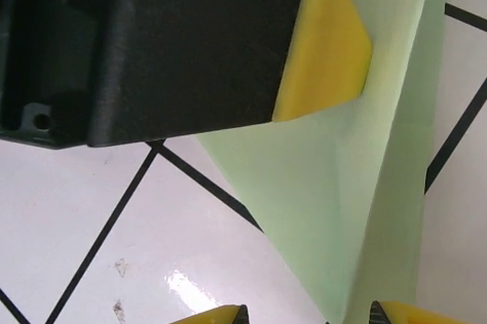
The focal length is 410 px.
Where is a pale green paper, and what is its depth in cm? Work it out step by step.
Location: (306, 175)
Opposite edges: (225, 131), (429, 151)
Span in pixels = √((429 - 225)² + (151 - 131)²) = 205 px
True span ≈ 7.8 cm
Distance = focal length × true span / span in pixels = 410 × 7.8 / 205 = 15.6 cm
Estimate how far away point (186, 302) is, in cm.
15.6
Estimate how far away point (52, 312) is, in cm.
17.6
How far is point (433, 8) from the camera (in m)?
0.14
